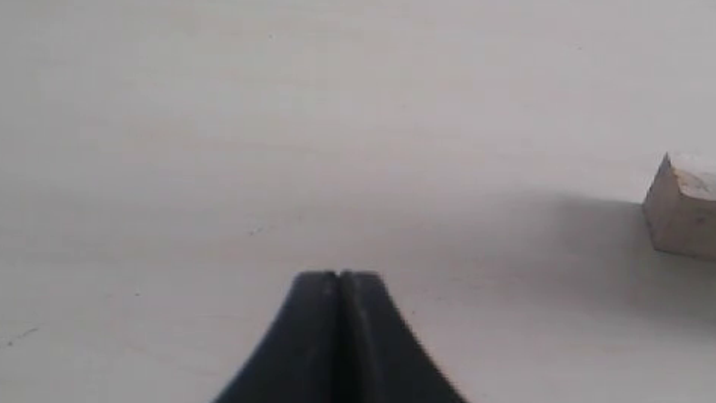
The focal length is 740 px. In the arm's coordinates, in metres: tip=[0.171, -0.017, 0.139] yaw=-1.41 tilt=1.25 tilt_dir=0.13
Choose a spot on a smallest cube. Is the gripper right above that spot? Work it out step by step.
Smallest cube: pixel (700, 207)
Where the gripper would land: below the picture
Error right in the picture: about 0.196 m
Error up in the picture: about 0.196 m
Picture right, in the arm's axes = (cos(yaw), sin(yaw)) = (cos(-1.41), sin(-1.41)) = (0.160, -0.987)
Picture up, in the arm's axes = (-sin(yaw), cos(yaw)) = (0.987, 0.160)
Move = error right * picture right + error up * picture up = 0.196 * (0.160, -0.987) + 0.196 * (0.987, 0.160) = (0.225, -0.162) m
New position = tip + move = (0.171, -0.017) + (0.225, -0.162) = (0.396, -0.179) m
Distance to move = sqrt(0.225^2 + (-0.162)^2) = 0.277 m
Lined up (within 0.02 m)? 0.277 >= 0.02, so no
